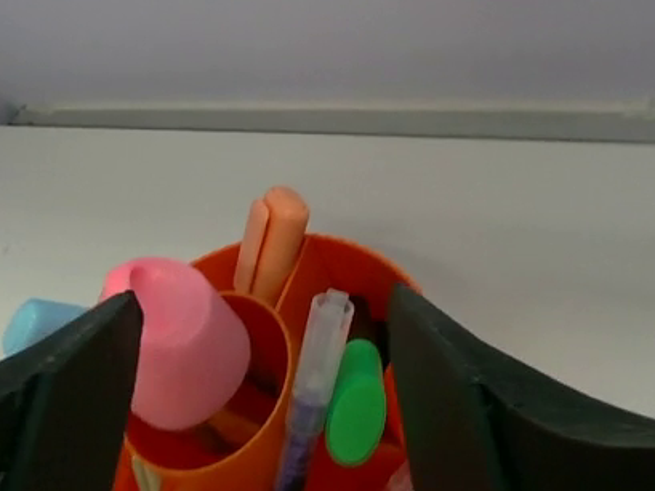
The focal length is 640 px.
Is the spot at pixel [545, 256] nearer the camera than the spot at pixel [18, 117] is? Answer: Yes.
which of the spot at pixel [76, 280] and the spot at pixel [249, 298] does the camera see from farther away Answer: The spot at pixel [76, 280].
How far does the spot at pixel [188, 359] lie from the point of view of this shot? Answer: Roughly 173 millimetres.
